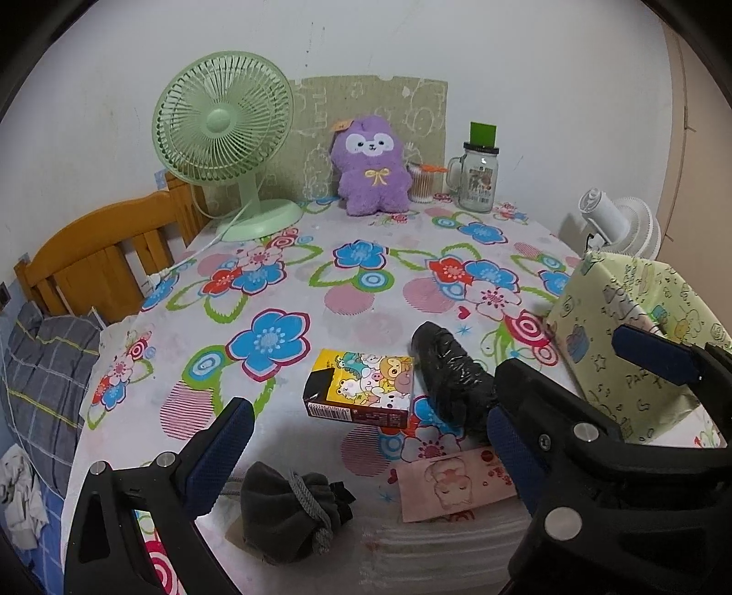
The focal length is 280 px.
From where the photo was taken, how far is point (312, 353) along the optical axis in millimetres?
245

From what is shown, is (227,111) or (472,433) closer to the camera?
(472,433)

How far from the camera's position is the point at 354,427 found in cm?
19.0

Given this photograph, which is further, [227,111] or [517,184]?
[517,184]

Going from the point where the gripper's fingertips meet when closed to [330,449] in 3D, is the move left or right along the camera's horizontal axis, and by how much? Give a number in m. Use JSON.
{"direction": "left", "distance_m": 0.026}

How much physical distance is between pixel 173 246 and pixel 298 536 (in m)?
0.72

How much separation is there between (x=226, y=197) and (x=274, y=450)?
1.923 ft

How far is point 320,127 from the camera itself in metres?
0.49

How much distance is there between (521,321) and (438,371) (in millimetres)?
147

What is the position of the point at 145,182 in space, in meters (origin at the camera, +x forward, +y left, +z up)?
(0.453, 0.535, 0.329)

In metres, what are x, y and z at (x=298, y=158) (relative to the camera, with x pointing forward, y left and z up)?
(0.524, 0.152, 0.350)

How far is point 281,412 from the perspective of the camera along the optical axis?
0.656 feet

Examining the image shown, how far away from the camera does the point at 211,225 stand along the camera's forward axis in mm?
514

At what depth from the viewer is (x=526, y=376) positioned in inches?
3.12

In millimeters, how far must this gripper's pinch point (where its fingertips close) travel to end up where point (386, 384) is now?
62

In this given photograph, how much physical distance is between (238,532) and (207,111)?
453 millimetres

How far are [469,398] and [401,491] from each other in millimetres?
71

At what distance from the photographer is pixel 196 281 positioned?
13.58 inches

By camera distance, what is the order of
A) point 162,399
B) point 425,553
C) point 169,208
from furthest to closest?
point 169,208, point 162,399, point 425,553

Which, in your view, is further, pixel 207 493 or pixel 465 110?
pixel 465 110

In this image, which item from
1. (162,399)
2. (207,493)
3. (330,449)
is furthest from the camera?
(162,399)

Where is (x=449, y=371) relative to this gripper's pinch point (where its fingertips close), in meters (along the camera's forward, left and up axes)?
(0.047, -0.053, 0.001)

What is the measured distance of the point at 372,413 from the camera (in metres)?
0.18

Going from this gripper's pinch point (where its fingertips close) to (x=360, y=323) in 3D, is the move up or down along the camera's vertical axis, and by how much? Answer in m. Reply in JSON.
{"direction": "up", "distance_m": 0.032}

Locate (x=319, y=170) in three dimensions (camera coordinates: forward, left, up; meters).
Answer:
(0.552, 0.110, 0.329)

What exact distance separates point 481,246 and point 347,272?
0.21 metres

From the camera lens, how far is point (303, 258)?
1.237ft
